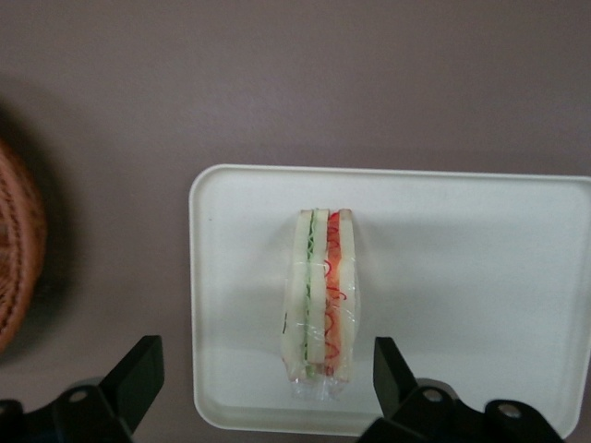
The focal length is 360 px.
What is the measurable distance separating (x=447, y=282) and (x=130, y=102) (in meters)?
0.337

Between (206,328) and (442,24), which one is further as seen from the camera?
(206,328)

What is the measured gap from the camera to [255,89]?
0.317 metres

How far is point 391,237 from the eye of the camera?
1.091 feet

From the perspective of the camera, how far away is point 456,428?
9.7 cm

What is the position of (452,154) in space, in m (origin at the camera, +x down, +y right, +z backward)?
(-0.064, 0.138, -0.319)

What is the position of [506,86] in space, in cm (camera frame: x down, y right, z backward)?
(-12.1, 18.0, -30.7)

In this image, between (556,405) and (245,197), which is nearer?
(245,197)

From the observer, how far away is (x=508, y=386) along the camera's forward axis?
1.159 ft

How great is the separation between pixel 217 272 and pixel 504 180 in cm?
27.8

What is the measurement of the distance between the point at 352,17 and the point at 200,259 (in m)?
0.255

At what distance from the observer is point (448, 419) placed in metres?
0.094

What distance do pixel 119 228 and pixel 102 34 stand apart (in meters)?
0.174

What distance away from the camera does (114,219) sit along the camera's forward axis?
0.340 metres

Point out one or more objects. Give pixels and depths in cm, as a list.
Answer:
- basket (17, 254): 28.6 cm
- sandwich (320, 299): 26.9 cm
- tray (480, 277): 33.6 cm

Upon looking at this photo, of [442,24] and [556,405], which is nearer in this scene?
[442,24]

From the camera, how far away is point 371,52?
308 mm

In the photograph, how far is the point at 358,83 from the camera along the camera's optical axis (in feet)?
1.025
